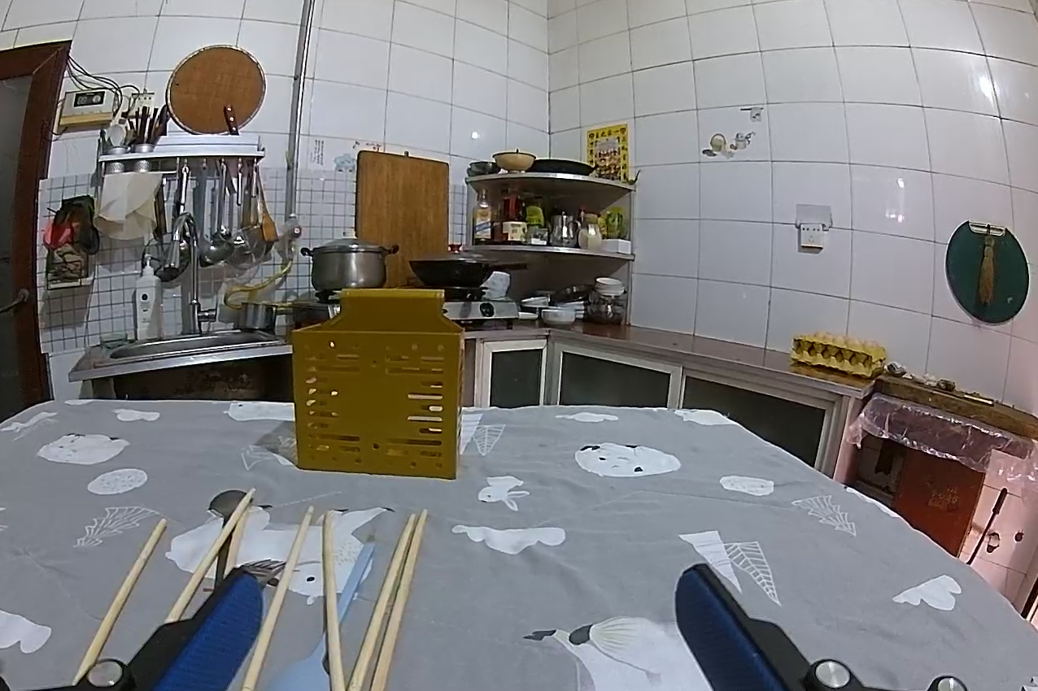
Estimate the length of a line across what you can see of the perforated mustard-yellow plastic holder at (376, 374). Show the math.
Real span ≈ 15.2 cm
Edges: (293, 376), (460, 385)
Span in pixels = √((460 − 293)² + (385 − 376)²) = 167 px
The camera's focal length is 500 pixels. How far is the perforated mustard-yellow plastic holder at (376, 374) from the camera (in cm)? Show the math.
Depth = focal length × real span / span in pixels = 500 × 15.2 / 167 = 45.5 cm
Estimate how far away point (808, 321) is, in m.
1.491
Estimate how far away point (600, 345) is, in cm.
161.1
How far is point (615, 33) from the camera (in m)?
1.815
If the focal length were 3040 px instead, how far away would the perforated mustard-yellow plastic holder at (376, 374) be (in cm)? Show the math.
Depth = focal length × real span / span in pixels = 3040 × 15.2 / 167 = 276.7 cm
